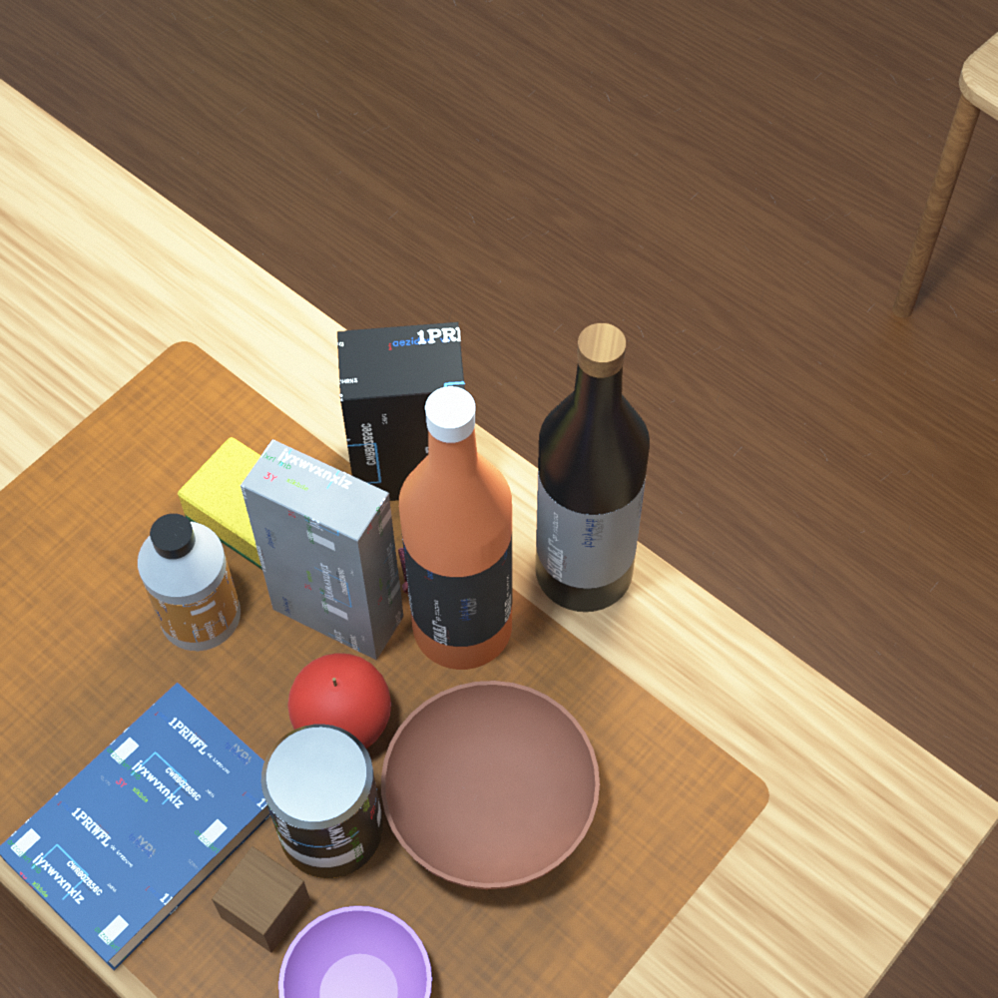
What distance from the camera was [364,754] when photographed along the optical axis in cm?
114.1

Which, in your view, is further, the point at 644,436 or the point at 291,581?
the point at 291,581

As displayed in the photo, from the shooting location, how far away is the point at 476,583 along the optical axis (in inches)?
46.24

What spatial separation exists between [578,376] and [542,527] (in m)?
0.177

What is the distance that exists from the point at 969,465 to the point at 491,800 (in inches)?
49.34

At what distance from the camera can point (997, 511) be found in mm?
2249

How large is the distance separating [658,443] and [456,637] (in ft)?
3.625

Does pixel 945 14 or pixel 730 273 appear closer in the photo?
pixel 730 273

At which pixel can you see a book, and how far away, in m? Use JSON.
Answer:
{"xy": [142, 825], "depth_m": 1.207}

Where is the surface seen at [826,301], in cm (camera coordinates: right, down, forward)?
(46.2, -27.8, 242.2)

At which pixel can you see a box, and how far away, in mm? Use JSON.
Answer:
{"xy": [393, 395], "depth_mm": 1237}

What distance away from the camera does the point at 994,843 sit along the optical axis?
2.023 metres

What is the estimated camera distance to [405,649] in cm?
130.0

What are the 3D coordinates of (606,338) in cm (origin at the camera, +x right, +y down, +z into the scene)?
(6.7, -10.0, 107.5)

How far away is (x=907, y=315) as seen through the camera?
2.404 m

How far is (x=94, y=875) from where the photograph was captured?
118.9cm

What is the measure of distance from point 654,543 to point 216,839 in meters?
1.117

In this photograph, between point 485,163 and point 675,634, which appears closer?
point 675,634

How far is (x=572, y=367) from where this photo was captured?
2368 mm
